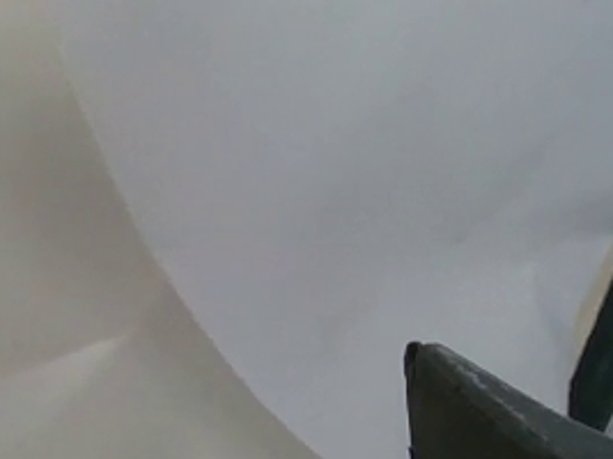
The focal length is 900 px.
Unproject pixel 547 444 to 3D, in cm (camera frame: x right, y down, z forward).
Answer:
(2.6, 2.4, 10.2)

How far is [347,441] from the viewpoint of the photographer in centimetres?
34.2

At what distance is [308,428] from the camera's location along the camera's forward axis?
0.34 meters

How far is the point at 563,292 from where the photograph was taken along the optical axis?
1.287ft

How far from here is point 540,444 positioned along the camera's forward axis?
0.336 ft

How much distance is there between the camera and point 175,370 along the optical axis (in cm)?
32.2

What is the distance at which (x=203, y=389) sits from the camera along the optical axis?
32.6 cm

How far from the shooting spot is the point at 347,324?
342mm

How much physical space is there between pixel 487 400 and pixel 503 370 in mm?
264

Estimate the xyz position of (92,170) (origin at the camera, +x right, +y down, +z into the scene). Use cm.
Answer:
(-7.6, -2.1, 31.2)

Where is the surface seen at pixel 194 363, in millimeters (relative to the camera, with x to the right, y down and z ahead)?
(-41, 49, 325)

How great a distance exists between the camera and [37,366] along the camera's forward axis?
0.30m

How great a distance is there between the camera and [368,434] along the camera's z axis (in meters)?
0.34
